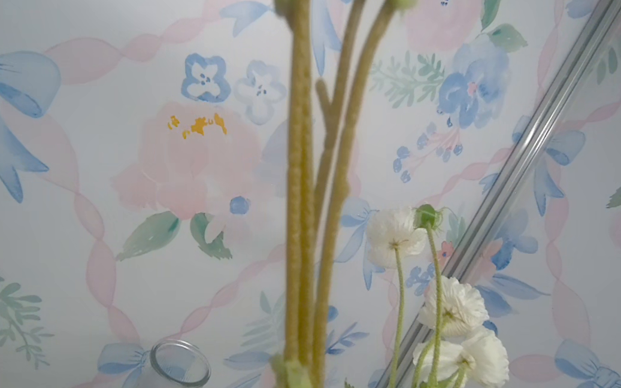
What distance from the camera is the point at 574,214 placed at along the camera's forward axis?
701mm

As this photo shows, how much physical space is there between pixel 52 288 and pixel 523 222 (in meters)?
0.774

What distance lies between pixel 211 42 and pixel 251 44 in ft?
0.169

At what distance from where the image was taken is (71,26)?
415mm

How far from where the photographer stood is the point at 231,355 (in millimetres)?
658

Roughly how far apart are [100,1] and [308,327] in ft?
1.516

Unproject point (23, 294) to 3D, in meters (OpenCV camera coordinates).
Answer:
(-0.350, 0.115, 0.477)

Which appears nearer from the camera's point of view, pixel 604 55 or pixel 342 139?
pixel 342 139

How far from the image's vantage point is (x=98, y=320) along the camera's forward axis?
0.532 meters

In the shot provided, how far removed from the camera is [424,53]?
63.0cm

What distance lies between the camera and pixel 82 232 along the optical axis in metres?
0.487

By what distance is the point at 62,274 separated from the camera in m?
0.491

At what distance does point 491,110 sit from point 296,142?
747 mm

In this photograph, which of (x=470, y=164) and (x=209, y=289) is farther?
(x=470, y=164)

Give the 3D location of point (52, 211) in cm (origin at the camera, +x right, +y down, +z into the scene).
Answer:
(-30.3, 2.0, 46.3)

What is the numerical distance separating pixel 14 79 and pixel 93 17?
0.100 meters

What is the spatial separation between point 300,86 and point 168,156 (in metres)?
0.469

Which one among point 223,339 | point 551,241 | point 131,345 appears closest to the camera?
point 131,345

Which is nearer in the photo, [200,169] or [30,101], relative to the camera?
[30,101]

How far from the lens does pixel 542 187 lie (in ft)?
2.485

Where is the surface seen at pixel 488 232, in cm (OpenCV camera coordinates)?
(35.0, 7.2, 80.1)

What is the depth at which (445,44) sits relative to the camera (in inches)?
25.21

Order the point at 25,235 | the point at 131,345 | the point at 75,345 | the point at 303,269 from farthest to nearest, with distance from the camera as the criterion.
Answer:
the point at 131,345, the point at 75,345, the point at 25,235, the point at 303,269
